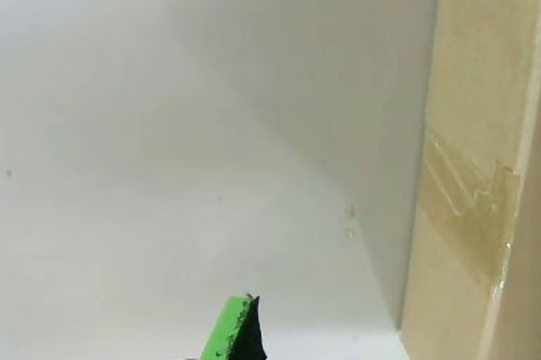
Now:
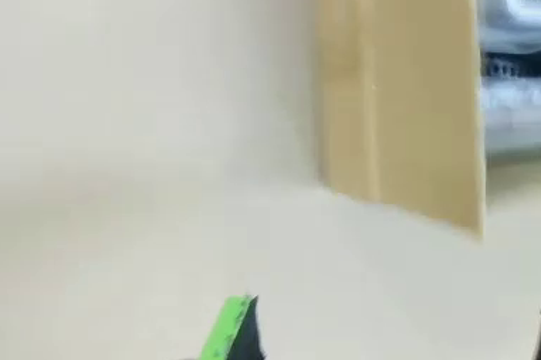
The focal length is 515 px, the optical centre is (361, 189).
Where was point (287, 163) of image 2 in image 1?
[351, 303]
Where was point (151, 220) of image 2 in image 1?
[151, 350]
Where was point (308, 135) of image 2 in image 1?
[389, 270]
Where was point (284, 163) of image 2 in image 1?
[347, 303]
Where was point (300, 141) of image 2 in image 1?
[375, 276]
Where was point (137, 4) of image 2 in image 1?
[139, 54]
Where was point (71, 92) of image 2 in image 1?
[39, 181]
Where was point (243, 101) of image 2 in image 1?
[299, 219]
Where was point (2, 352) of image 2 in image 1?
out of view
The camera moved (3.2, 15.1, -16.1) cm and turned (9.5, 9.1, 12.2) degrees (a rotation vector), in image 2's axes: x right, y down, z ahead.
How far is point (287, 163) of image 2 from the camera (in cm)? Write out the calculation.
Same point in image 1: (351, 303)
Lens distortion: small
Without the rotation = (351, 303) rotated by (-9.5, -9.1, -12.2) degrees = (302, 407)
Parallax in y = 407 - 163 = 244 px
Pixels from centre = 407 - 189 = 218 px
Depth = (focal length * move down - pixels from centre * move ahead) / parallax = (515 * 15.1 - 218 * (-16.1)) / 244 = (7776.5 - (-3509.8)) / 244 = 11286.3 / 244 = 46.3 cm
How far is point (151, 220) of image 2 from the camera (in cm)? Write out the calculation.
Same point in image 1: (151, 350)
Lens distortion: too large to triangulate
Depth: about 41.1 cm
